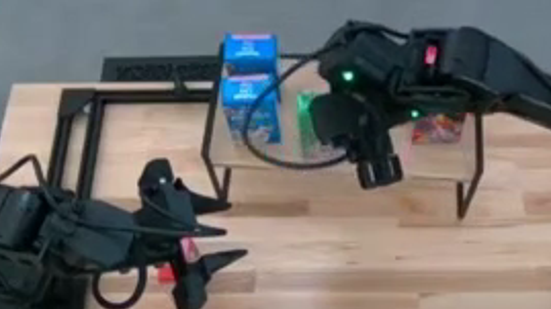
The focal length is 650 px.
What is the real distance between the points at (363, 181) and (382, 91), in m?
0.14
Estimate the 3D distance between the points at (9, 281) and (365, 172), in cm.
50.5
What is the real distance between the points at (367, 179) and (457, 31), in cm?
20.8
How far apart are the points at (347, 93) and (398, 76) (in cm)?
9.1
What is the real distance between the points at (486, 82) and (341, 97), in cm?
17.3
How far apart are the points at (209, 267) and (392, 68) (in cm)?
30.1
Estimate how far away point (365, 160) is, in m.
0.76
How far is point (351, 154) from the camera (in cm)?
78.0
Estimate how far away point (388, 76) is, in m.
0.64
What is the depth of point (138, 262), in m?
0.72
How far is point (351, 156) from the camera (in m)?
0.78
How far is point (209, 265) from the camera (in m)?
0.74
